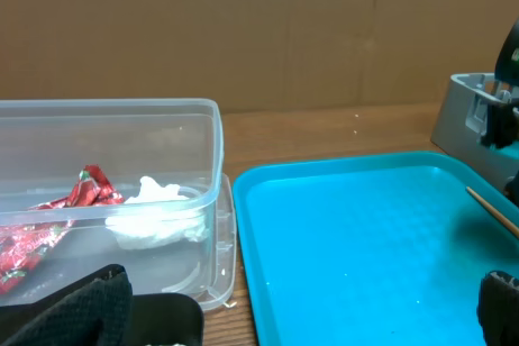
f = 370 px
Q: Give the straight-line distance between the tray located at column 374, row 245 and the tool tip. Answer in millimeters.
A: 276 mm.
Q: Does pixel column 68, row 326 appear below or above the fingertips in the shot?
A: Below.
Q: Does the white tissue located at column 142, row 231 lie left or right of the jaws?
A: Left.
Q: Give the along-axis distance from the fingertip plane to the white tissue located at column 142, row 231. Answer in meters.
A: 0.119 m.
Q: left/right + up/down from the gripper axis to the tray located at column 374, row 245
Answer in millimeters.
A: Right 67 mm and down 164 mm.
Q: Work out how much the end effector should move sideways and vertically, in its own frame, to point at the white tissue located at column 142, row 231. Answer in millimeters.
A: Left 106 mm and down 75 mm.
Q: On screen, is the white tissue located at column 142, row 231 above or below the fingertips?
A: Above.
